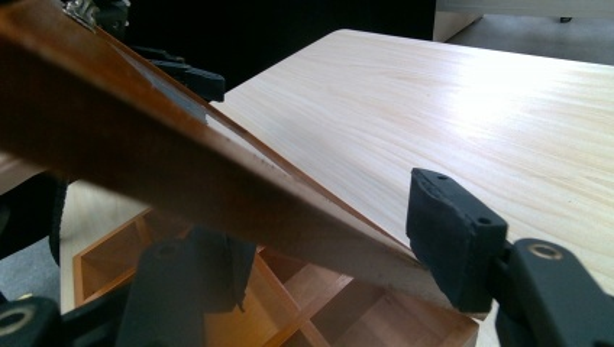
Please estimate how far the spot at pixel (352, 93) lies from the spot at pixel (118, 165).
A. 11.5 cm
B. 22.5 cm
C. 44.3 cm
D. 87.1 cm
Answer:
C
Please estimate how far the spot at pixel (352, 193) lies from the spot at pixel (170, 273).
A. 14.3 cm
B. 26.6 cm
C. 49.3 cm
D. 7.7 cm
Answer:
B
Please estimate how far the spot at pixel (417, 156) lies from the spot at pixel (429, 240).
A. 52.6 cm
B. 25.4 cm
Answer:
B
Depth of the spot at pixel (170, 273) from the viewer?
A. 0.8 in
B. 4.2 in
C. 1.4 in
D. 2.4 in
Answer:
D
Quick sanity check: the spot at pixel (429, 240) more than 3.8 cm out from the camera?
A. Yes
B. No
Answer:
A
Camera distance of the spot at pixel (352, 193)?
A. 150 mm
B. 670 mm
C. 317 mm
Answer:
C
